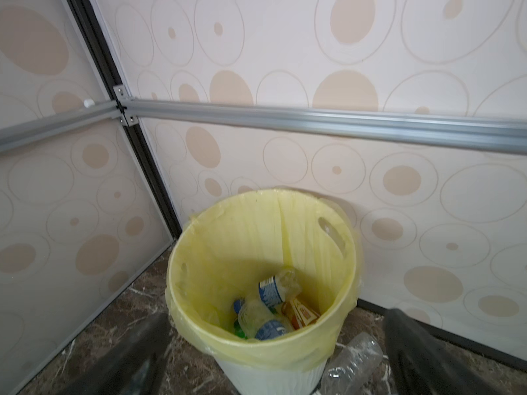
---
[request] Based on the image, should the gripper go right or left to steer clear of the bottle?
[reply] left
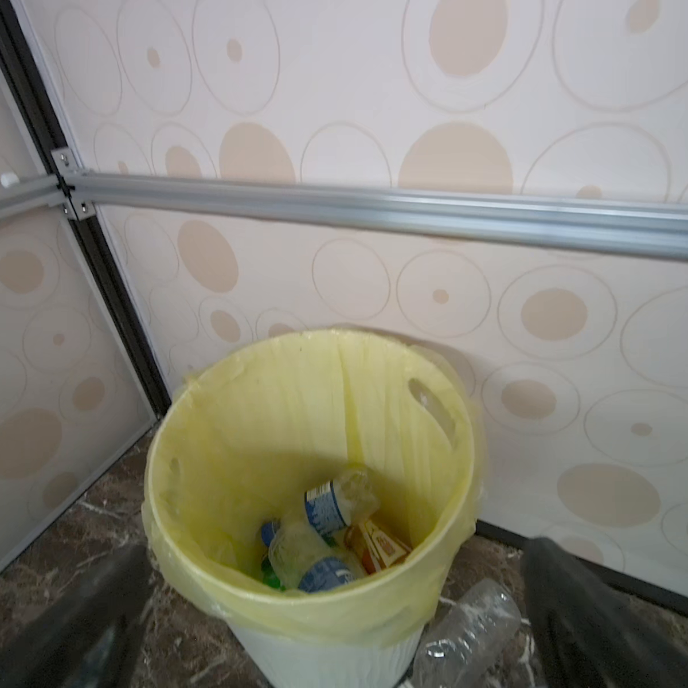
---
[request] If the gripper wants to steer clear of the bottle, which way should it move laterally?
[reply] left
